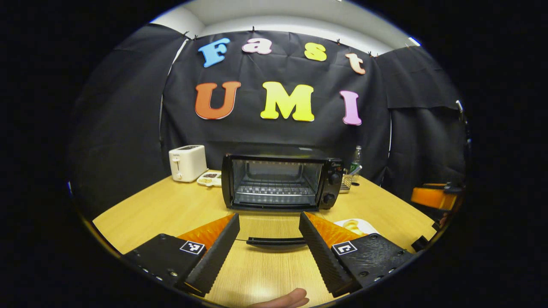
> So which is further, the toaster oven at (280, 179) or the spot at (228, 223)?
the toaster oven at (280, 179)
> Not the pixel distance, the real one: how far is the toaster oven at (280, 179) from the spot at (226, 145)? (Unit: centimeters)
~46.3 centimeters
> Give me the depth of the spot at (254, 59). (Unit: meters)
~0.765 meters
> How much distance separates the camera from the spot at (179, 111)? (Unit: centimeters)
~75.8 centimeters
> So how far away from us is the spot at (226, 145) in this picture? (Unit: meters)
~0.838 meters
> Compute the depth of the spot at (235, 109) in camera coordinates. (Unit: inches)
~32.0 inches
